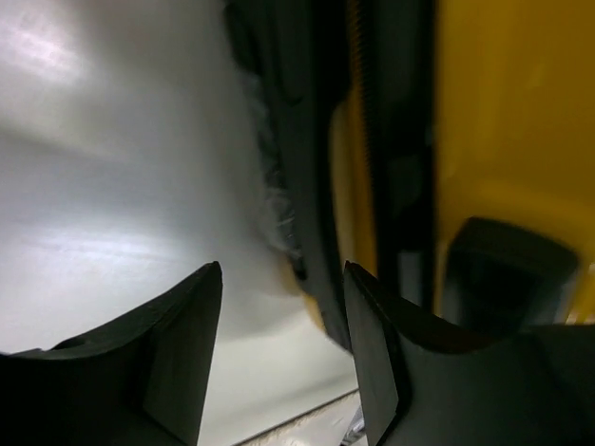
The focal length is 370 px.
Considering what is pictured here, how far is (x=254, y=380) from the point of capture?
0.338 m

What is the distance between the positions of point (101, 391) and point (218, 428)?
31.0 centimetres

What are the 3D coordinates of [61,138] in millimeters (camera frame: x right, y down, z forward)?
(-98, -35, 154)

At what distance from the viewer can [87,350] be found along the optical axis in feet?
0.217

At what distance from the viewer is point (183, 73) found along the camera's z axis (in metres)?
0.181

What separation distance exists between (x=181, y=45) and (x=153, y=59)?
0.016 meters

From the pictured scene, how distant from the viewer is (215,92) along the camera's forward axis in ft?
0.647

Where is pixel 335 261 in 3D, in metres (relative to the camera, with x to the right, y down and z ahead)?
(0.020, 0.020, 0.190)

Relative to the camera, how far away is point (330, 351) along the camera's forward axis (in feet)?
1.418

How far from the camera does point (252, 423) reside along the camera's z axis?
36.8cm

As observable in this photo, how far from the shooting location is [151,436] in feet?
0.262

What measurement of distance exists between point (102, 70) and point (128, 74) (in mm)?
11

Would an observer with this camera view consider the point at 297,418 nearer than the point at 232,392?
No

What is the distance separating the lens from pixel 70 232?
171 mm

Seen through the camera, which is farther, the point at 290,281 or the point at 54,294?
the point at 290,281

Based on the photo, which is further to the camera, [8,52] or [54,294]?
[54,294]

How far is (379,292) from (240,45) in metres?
0.126
